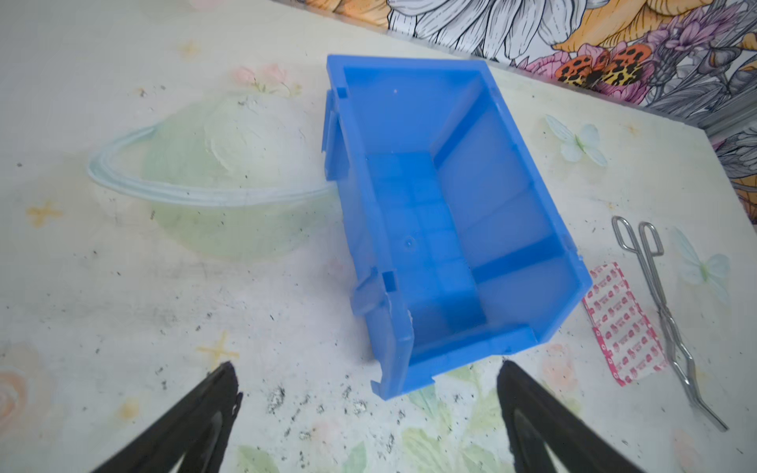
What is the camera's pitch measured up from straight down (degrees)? 26 deg
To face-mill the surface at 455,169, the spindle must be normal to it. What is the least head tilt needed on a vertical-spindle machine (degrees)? 88 deg
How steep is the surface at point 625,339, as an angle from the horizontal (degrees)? 5 deg
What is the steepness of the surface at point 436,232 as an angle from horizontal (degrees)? 2 deg
